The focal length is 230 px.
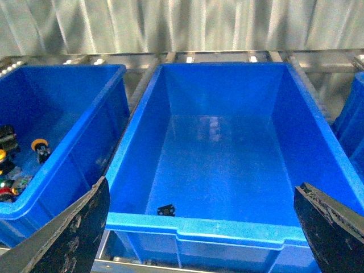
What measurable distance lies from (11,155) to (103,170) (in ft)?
0.83

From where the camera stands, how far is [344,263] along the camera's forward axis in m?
0.07

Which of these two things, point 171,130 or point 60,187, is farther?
point 171,130

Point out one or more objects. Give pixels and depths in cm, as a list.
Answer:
- box (200,228): 26.3 cm

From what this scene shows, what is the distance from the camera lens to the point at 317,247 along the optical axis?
0.08 m

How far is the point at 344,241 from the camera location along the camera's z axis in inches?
2.83

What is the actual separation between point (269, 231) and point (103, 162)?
16.54 inches

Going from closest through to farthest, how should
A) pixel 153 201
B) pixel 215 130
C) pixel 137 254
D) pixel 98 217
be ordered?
pixel 98 217
pixel 137 254
pixel 153 201
pixel 215 130

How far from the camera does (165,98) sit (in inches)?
26.71

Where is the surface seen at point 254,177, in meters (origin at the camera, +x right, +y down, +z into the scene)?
(0.172, 0.093, 0.543)

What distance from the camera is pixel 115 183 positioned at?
34.0 cm

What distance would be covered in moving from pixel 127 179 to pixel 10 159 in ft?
1.32

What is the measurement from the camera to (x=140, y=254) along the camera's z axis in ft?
1.18

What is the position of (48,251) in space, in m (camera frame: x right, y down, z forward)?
(-0.037, 0.031, 0.062)

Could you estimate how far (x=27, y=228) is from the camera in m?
0.34

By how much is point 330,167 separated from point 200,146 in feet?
1.12

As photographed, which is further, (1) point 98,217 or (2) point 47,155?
(2) point 47,155

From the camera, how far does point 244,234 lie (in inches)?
10.02
